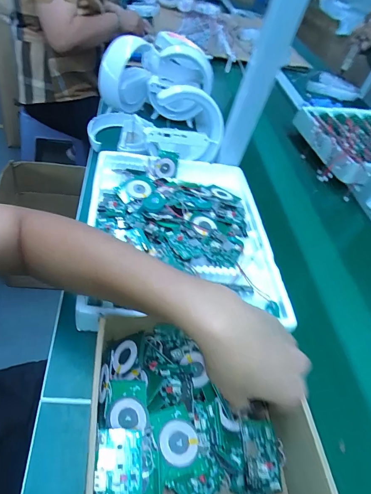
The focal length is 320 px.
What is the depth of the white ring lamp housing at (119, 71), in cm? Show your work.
Opposite edges: (131, 35), (118, 110)
Actual size ≈ 17.9 cm
Apparent size = √((131 − 118)² + (110 − 35)²) = 76 px
Depth = focal length × actual size / apparent size = 320 × 17.9 / 76 = 75.4 cm
